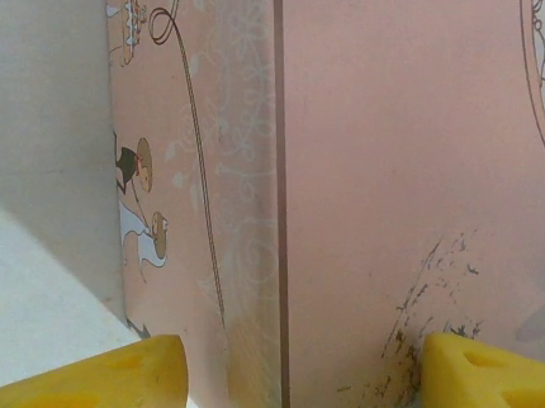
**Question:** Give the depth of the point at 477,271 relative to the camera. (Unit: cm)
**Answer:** Roughly 10 centimeters

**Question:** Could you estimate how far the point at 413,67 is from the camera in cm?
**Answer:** Roughly 8 centimeters

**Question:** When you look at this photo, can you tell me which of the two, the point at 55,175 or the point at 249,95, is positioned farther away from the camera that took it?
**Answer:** The point at 55,175

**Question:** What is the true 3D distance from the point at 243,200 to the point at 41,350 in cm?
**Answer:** Roughly 9 centimeters

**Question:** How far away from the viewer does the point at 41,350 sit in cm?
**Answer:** Roughly 14 centimeters

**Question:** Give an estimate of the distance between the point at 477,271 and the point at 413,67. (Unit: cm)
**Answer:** Roughly 4 centimeters

